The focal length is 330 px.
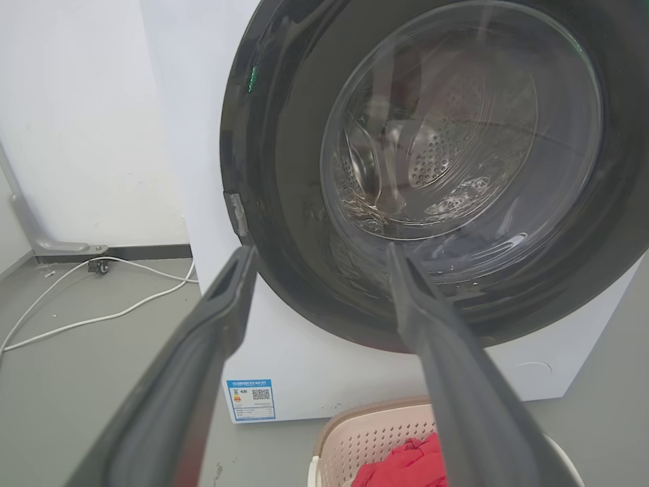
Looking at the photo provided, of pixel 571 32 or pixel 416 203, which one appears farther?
pixel 416 203

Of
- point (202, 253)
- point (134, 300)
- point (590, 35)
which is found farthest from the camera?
point (134, 300)

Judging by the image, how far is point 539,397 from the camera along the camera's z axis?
0.613 m

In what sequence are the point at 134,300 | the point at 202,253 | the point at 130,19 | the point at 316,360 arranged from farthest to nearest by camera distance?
1. the point at 134,300
2. the point at 130,19
3. the point at 316,360
4. the point at 202,253

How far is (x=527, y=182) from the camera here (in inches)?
16.37

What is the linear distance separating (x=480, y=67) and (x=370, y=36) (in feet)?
0.445

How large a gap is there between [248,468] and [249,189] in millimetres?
491

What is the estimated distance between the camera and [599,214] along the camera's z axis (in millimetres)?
375

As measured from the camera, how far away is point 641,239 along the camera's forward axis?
0.372 m

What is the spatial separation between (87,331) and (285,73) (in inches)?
34.87

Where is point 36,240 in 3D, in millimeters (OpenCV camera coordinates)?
(-901, -9, 1021)

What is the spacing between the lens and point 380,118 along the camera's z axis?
37.2 centimetres

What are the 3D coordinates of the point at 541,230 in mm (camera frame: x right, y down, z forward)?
(274, -16, 411)

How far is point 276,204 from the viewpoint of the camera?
35.0cm

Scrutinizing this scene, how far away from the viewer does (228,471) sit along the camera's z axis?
559mm

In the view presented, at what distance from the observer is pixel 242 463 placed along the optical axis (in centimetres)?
56.9

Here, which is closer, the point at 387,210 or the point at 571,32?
the point at 571,32

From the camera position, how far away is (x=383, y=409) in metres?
0.490

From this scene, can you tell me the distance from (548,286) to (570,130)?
7.60 inches

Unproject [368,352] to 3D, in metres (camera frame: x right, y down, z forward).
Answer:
(0.068, 0.168, 0.515)

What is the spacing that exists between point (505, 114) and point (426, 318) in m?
0.397

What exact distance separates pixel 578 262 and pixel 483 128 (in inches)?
8.13
